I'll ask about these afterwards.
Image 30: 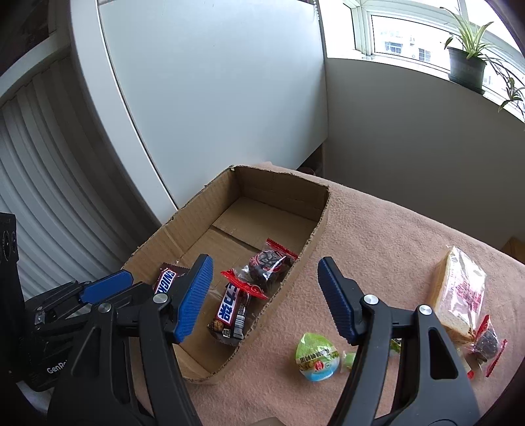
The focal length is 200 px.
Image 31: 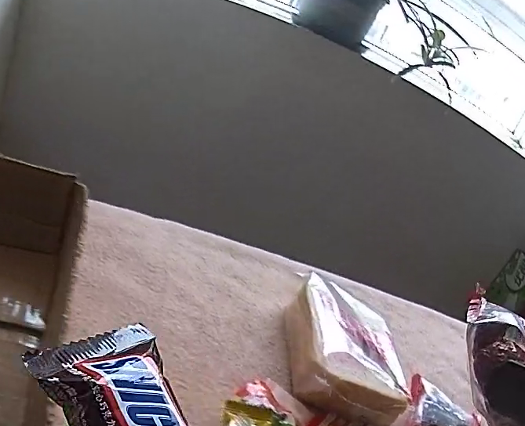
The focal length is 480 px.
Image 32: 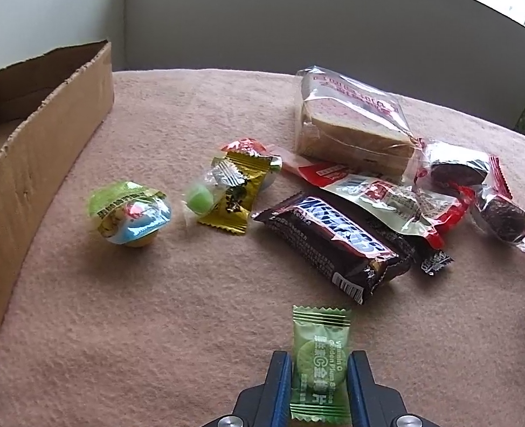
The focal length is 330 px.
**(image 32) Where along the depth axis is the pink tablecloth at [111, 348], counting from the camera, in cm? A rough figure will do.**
12

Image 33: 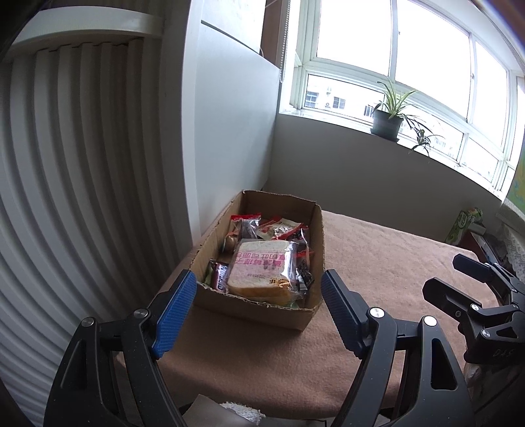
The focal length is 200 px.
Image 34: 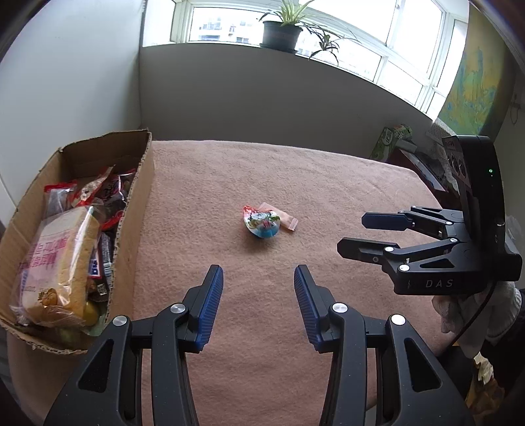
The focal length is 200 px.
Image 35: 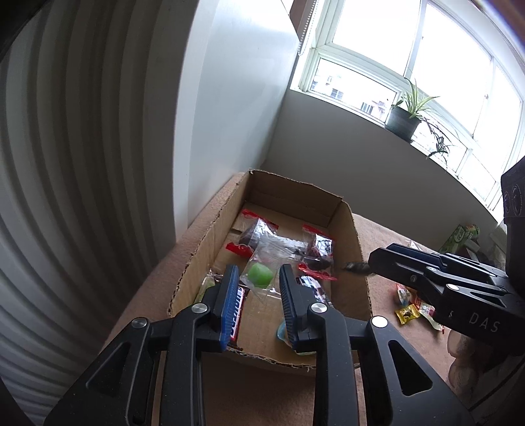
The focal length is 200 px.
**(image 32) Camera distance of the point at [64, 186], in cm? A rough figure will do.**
19

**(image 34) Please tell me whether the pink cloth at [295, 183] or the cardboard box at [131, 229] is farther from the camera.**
pink cloth

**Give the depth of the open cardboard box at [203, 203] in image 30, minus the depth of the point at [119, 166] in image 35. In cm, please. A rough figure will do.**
9

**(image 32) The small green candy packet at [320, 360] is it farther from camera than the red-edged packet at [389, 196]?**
No

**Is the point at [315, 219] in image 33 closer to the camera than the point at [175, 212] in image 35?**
No

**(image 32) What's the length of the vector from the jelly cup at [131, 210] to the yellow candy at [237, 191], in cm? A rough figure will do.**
6

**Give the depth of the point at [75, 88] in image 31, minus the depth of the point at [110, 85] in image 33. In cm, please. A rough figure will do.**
55

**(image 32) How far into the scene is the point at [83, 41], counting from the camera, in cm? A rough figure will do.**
50

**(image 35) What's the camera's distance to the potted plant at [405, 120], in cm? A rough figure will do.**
57

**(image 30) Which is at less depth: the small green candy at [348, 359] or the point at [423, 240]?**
small green candy at [348, 359]

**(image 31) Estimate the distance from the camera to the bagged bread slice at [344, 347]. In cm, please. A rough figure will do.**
30

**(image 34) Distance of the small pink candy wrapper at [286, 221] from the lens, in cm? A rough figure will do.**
23

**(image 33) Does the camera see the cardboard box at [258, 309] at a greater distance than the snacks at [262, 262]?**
No

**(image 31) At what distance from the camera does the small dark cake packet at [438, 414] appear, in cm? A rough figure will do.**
31

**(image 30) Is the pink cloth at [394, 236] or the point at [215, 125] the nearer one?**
pink cloth at [394, 236]

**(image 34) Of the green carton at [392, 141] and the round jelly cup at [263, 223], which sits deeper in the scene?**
green carton

